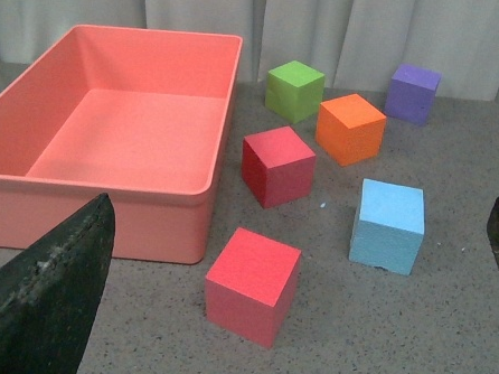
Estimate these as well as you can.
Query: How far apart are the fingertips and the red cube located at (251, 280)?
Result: I estimate 26.0 centimetres.
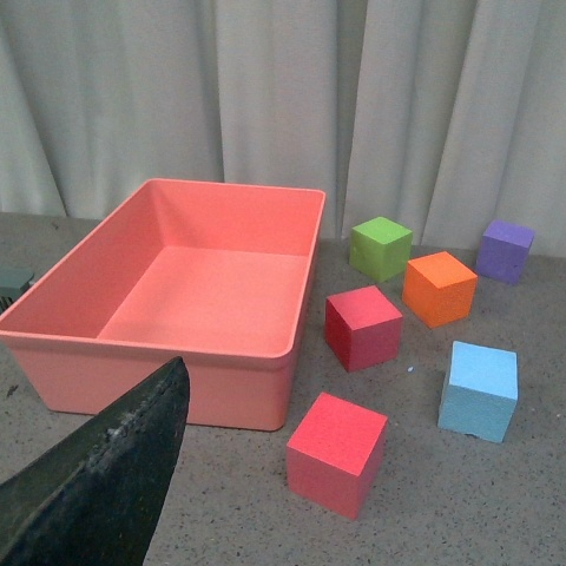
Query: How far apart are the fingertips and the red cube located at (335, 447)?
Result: I estimate 26.0 centimetres.
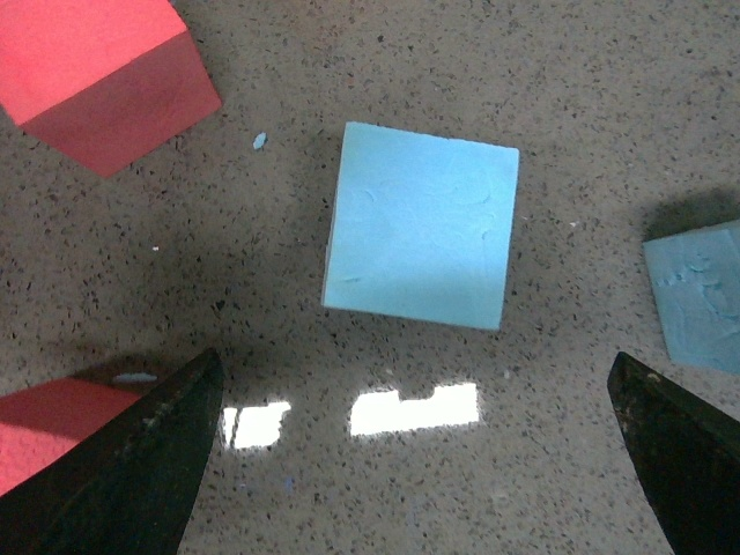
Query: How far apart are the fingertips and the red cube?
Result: I estimate 12.6 centimetres.
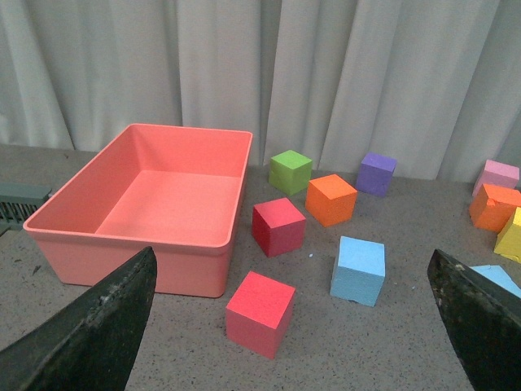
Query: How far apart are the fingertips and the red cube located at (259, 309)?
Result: I estimate 26.0 centimetres.
